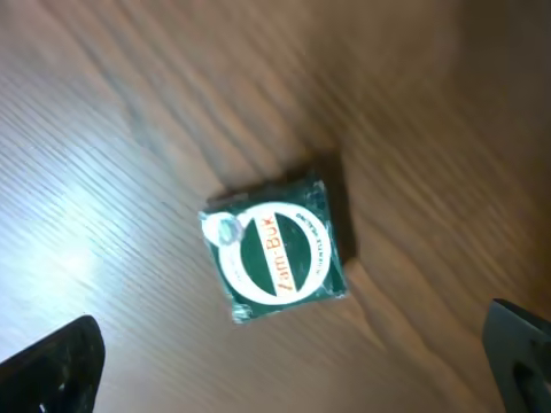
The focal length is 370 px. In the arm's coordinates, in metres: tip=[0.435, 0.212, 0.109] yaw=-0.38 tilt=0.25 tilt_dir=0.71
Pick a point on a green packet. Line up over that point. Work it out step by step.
Green packet: at (268, 227)
Where the gripper would land: (262, 238)
Offset right in the image ≈ 0.002 m
Offset up in the image ≈ 0.005 m
Image right, in the arm's axes = (cos(yaw), sin(yaw)) = (cos(-0.38), sin(-0.38)) = (0.929, -0.371)
Image up, in the arm's axes = (-sin(yaw), cos(yaw)) = (0.371, 0.929)
Move = offset right × image right + offset up × image up = 0.002 × (0.929, -0.371) + 0.005 × (0.371, 0.929) = (0.004, 0.004) m
New position = tip + move = (0.435, 0.212) + (0.004, 0.004) = (0.439, 0.216) m
Length of the move = √(0.004² + 0.004²) = 0.006 m
Already lined up (within 0.02 m)? 0.006 < 0.02, so yes
